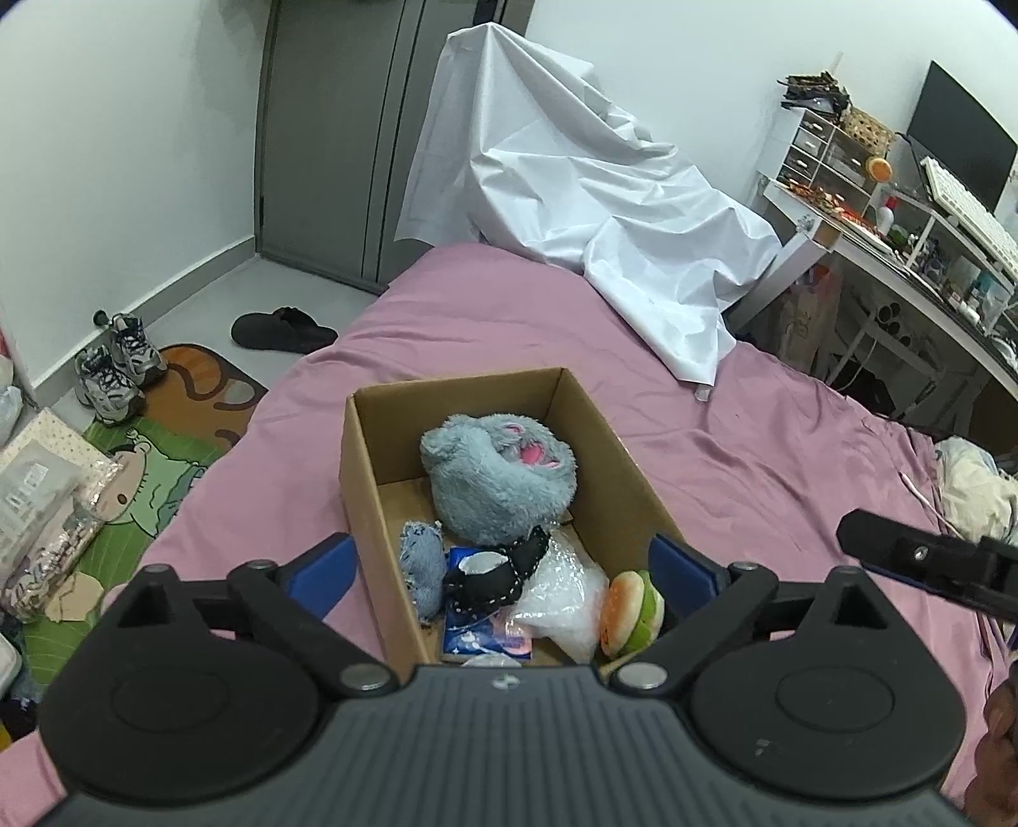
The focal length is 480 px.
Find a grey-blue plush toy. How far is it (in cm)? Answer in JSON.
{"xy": [500, 472], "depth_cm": 28.1}
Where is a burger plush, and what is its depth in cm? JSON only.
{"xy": [634, 607], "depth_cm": 23.7}
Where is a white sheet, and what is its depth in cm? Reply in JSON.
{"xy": [528, 162], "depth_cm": 64.1}
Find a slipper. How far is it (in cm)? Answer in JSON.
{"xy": [287, 328], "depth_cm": 105.6}
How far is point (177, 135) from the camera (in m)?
0.836
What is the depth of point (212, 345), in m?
1.038
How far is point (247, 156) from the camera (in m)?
1.134
